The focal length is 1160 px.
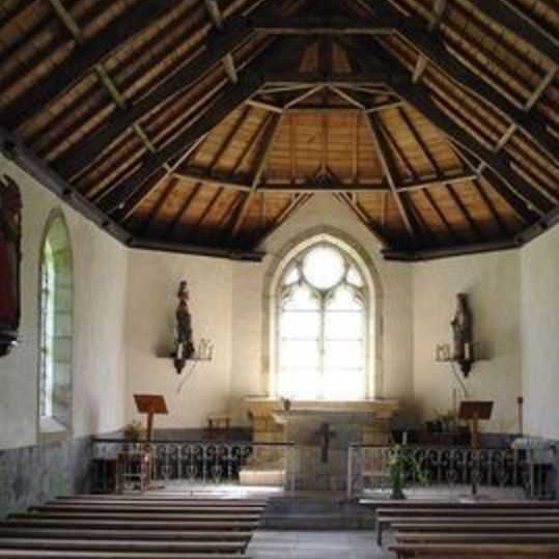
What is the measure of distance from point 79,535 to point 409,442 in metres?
9.94

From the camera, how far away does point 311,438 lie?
1457 centimetres

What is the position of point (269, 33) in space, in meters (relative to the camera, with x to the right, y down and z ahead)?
(-0.13, -3.05, 14.41)

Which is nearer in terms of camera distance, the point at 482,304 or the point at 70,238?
the point at 70,238

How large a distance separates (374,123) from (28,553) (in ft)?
36.1

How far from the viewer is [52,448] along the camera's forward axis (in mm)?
13808

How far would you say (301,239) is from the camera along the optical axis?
65.5 ft

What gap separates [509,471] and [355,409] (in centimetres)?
274

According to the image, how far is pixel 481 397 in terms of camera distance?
18.7m

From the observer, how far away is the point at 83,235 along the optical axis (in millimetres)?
15688

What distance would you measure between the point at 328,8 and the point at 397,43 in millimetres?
1037

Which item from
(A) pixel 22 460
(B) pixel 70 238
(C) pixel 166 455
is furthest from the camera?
(C) pixel 166 455

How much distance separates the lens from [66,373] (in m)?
14.8

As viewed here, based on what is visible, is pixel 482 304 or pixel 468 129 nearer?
pixel 468 129

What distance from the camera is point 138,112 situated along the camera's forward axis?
1304 centimetres

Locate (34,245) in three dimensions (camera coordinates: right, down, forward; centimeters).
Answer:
(-275, -38, 1316)

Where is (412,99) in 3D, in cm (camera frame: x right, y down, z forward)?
(164, -222, 1428)

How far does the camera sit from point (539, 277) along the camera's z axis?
16.9 meters

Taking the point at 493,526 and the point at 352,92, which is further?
the point at 352,92

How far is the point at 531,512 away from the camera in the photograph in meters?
11.7

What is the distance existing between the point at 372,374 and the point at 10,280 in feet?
30.9

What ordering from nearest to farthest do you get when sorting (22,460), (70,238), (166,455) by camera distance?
(22,460) < (70,238) < (166,455)

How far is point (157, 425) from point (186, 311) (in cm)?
189
